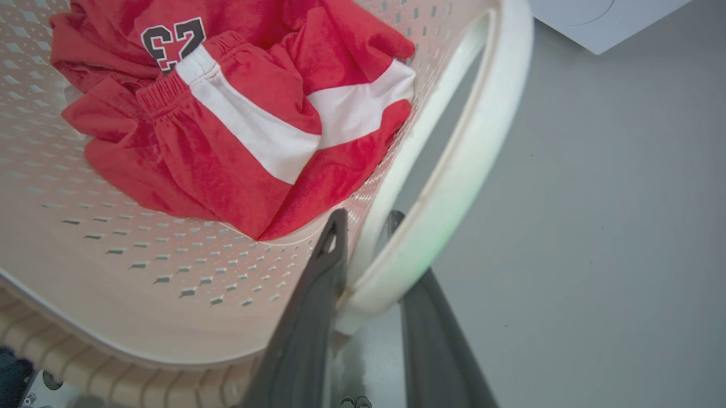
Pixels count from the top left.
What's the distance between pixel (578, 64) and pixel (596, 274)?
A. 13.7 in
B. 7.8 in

A. 13.7 in

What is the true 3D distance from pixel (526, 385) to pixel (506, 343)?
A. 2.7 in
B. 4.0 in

A. 2.7 in

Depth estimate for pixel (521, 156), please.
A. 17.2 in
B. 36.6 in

A. 17.2 in

